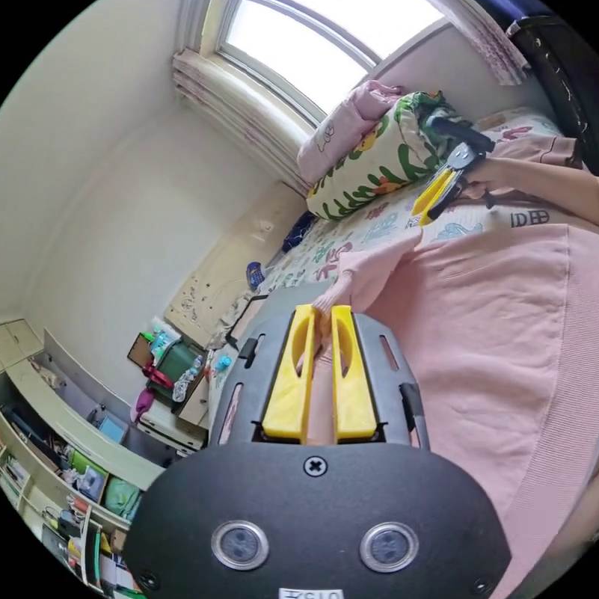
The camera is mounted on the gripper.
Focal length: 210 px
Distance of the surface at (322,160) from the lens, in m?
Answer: Looks like 1.230 m.
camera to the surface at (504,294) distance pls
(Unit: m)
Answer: 0.225 m, roughly.
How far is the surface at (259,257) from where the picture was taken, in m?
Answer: That's 2.458 m.
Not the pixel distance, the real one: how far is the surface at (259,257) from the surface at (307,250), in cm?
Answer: It comes to 103.8 cm.
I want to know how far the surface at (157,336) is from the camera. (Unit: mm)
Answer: Roughly 1979 mm from the viewpoint.
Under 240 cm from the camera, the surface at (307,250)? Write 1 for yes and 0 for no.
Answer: 1
